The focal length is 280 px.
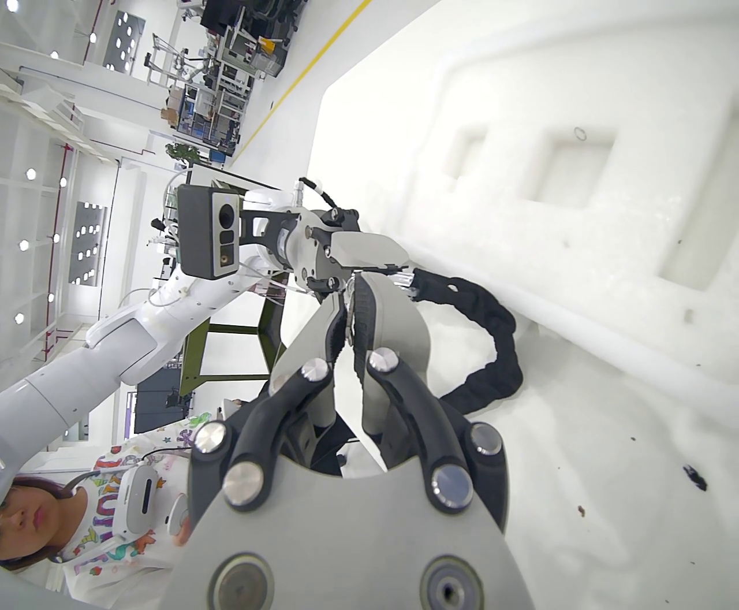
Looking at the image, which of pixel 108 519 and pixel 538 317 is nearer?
pixel 538 317

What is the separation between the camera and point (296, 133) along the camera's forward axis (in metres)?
2.837

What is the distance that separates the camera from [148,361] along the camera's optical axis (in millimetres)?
403

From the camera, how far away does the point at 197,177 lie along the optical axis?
1.567 m

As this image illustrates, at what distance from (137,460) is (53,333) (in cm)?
725.1

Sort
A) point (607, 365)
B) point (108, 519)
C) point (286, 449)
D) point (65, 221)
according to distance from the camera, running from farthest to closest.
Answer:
point (65, 221) → point (108, 519) → point (607, 365) → point (286, 449)

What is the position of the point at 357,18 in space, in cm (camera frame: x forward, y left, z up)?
(201.0, -2.1, 215.3)

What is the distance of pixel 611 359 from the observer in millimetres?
144

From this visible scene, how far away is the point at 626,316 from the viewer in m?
0.143

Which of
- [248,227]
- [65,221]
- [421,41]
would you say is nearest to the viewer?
[248,227]

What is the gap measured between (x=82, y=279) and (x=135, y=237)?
1367 millimetres

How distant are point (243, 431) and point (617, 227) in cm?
21.2

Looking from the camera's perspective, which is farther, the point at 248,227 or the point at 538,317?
the point at 248,227

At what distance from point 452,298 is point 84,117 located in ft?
25.844

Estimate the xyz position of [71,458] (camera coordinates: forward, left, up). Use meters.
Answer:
(4.590, 5.019, -2.855)

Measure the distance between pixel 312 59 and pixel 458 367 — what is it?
3618mm

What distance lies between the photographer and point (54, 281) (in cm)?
524.1

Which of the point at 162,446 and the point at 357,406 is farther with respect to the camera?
the point at 162,446

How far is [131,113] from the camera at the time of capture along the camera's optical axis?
4560 mm

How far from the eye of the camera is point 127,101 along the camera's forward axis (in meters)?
4.490

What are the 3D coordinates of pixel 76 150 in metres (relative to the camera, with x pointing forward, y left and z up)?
(5.261, 5.647, 2.989)

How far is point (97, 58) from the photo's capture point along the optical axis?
4.253 meters

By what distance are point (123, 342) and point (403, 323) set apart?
1.512ft
